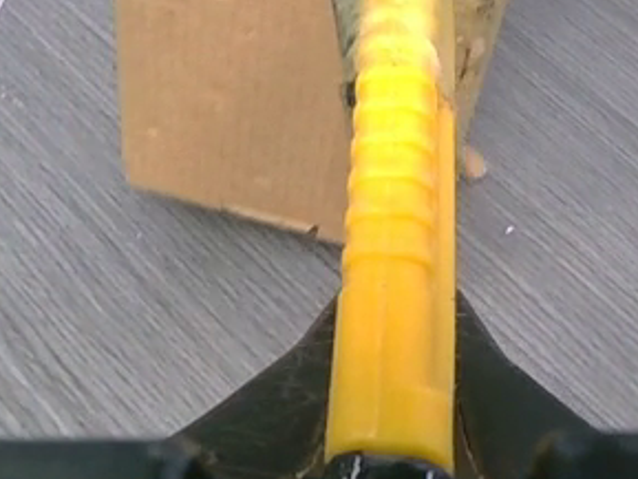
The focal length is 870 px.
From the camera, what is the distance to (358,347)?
8.1 centimetres

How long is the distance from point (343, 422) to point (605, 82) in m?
0.257

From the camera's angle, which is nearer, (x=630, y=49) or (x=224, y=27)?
(x=224, y=27)

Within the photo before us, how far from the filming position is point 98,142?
300 millimetres

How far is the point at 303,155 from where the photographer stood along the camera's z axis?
24.1 centimetres

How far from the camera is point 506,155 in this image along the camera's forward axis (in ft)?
0.963

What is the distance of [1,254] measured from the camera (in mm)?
285

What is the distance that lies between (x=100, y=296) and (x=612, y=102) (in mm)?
187

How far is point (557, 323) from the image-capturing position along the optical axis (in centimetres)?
27.0

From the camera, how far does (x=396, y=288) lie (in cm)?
8.1

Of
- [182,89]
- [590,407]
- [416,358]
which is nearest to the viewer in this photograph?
[416,358]

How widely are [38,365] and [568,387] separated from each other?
0.526 ft

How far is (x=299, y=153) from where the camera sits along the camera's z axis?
241 mm

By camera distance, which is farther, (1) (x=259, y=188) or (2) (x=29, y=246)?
(2) (x=29, y=246)

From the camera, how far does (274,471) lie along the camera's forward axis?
73 millimetres

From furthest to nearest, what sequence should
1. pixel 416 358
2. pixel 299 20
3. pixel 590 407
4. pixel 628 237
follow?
pixel 628 237 > pixel 590 407 > pixel 299 20 > pixel 416 358

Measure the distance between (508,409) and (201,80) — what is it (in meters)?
0.161

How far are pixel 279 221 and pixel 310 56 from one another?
2.44 inches

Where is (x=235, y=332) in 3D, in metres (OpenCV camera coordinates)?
(-0.025, 0.028, 0.272)

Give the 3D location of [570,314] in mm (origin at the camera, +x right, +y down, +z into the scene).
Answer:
(81, 24, 271)

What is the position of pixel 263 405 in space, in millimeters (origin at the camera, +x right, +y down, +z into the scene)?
(-6, 17, 93)

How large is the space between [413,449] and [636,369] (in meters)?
0.207

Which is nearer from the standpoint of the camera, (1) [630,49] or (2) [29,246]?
(2) [29,246]
